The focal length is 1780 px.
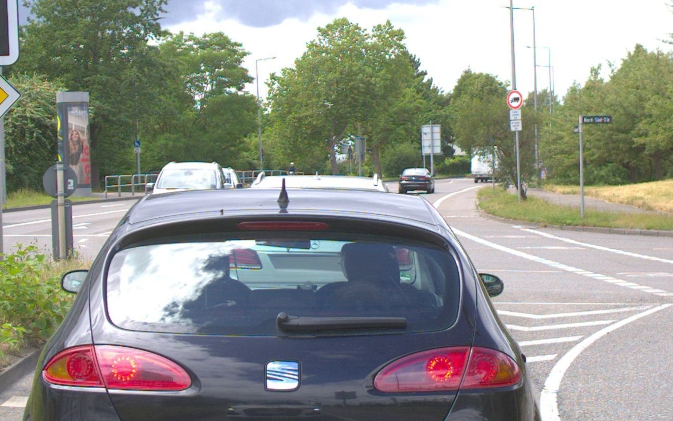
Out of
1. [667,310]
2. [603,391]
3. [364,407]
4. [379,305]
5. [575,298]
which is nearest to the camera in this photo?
[364,407]

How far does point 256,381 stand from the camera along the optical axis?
5313 millimetres

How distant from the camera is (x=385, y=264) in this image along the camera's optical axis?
5.62 metres

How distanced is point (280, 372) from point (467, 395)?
619 mm

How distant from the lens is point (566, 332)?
17.2 meters

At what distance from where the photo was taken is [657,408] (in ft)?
38.5

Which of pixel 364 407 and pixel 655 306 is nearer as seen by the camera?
pixel 364 407

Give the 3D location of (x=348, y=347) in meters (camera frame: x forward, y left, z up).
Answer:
(5.31, -0.04, -0.41)

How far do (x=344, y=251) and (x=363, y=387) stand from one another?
0.50 meters

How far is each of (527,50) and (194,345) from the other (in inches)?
2352

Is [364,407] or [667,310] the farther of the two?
[667,310]

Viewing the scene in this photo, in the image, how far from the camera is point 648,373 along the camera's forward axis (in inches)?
541

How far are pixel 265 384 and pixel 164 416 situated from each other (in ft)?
1.02

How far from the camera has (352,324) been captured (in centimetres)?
608

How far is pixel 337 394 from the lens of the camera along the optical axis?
17.4ft

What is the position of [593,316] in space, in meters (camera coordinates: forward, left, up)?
(18.98, -2.74, -1.12)

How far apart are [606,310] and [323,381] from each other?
14.7 m

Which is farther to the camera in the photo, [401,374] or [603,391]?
[603,391]

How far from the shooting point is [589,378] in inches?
528

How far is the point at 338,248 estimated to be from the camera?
536cm

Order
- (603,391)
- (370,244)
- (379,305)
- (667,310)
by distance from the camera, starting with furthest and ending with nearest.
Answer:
(667,310), (603,391), (379,305), (370,244)

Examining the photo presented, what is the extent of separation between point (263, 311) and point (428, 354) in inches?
30.5

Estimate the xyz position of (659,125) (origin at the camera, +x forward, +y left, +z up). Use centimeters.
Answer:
(7787, -1409, 369)
